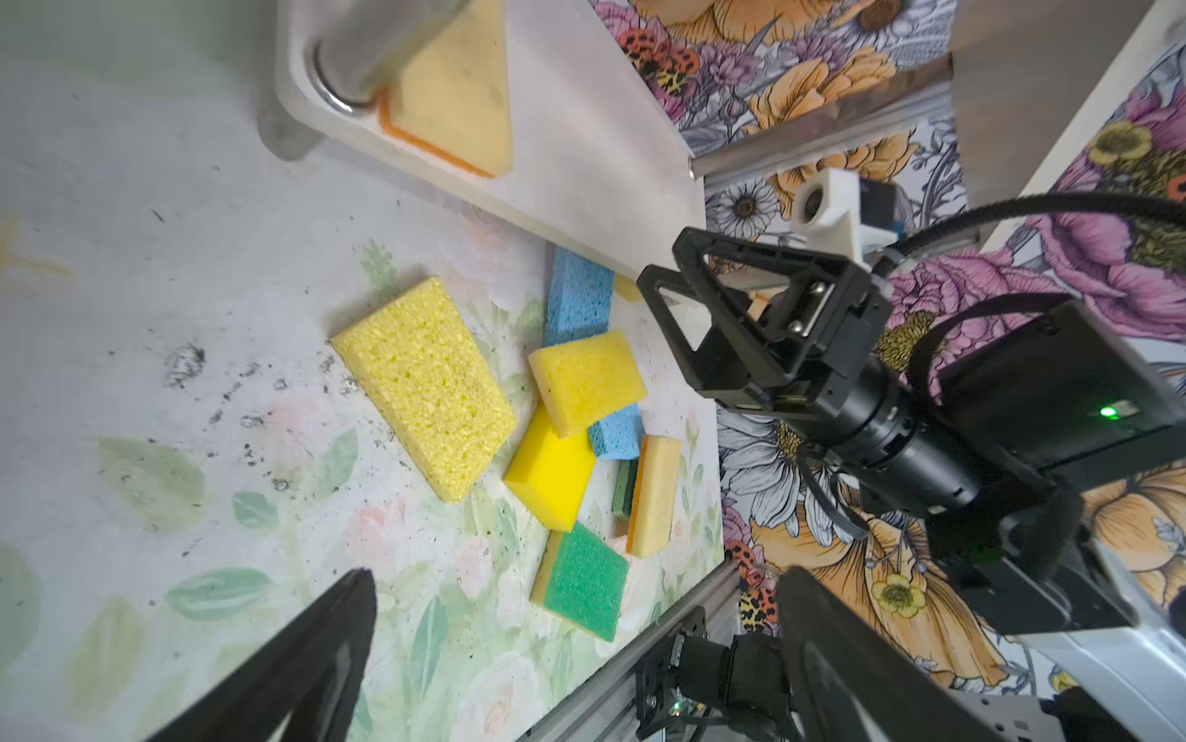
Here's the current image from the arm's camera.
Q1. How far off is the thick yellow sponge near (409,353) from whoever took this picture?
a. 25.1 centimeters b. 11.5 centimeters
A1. a

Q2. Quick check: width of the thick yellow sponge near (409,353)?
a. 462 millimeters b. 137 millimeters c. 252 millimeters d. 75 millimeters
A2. d

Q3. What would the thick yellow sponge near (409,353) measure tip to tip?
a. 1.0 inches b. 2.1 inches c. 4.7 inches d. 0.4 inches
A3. c

